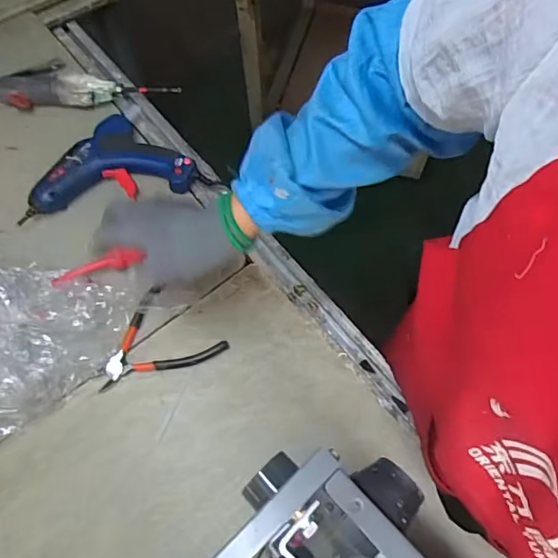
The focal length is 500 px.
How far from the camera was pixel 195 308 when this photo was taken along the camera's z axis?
1.950 feet

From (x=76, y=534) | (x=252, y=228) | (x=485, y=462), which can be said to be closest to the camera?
(x=485, y=462)

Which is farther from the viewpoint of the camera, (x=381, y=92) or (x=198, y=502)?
(x=198, y=502)

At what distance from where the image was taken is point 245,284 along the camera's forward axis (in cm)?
60.4

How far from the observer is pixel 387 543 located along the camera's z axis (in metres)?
0.277

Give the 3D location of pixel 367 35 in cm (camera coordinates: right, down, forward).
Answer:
(6.1, -16.8, 34.5)

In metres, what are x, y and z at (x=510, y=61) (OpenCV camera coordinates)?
(0.094, -0.088, 0.202)

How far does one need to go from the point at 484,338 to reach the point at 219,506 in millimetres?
377

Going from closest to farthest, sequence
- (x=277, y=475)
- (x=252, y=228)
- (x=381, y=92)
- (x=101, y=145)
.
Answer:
(x=277, y=475)
(x=381, y=92)
(x=252, y=228)
(x=101, y=145)

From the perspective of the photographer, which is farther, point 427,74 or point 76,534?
point 76,534

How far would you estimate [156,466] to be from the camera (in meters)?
0.524

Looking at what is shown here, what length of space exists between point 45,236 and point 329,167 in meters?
0.440

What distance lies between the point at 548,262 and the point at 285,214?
0.796 feet

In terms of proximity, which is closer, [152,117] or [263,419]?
[263,419]

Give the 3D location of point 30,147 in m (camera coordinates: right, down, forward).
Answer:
(-0.359, -0.190, 0.722)

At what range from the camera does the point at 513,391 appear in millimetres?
220

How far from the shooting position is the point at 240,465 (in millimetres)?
523

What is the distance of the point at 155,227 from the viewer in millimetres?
454

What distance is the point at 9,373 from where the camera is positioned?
1.663 feet

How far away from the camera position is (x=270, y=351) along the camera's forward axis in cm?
57.0

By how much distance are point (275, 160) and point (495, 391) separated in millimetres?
241

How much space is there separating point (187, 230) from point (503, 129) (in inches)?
11.82

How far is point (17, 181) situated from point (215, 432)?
454 mm
